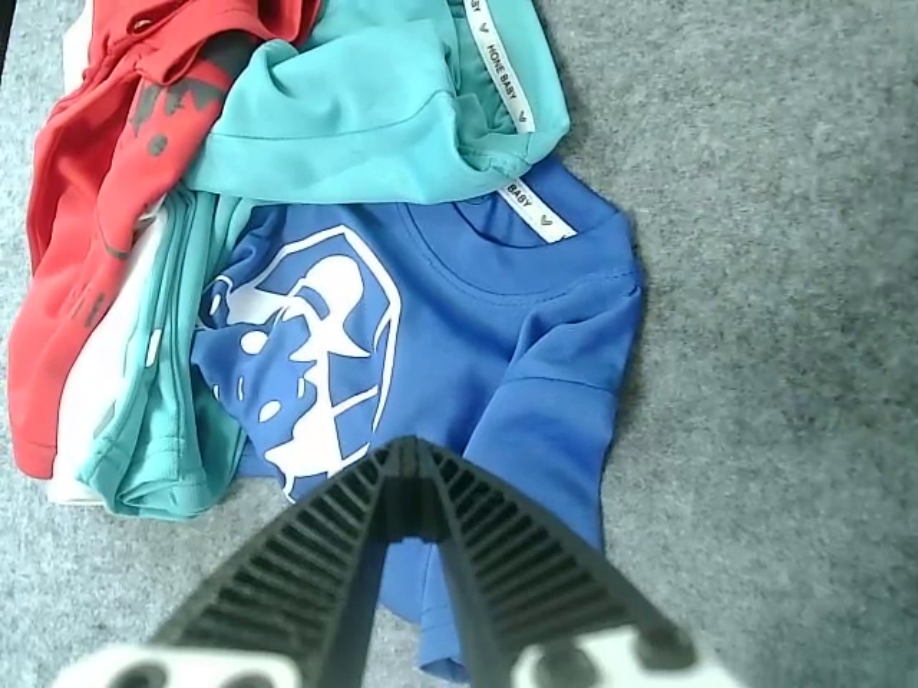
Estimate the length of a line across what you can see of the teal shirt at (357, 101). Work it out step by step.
Actual size ≈ 14.0 cm
Endpoints: (227, 101), (564, 101)
Apparent size = 564 − 227 = 337 px
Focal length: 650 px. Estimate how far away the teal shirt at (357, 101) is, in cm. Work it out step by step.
Depth = focal length × actual size / apparent size = 650 × 14.0 / 337 = 27.0 cm
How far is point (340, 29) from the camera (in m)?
0.30
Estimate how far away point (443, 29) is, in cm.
28.3
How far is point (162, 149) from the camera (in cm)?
27.8
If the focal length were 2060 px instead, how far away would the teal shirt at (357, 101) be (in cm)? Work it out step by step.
Depth = focal length × actual size / apparent size = 2060 × 14.0 / 337 = 85.6 cm
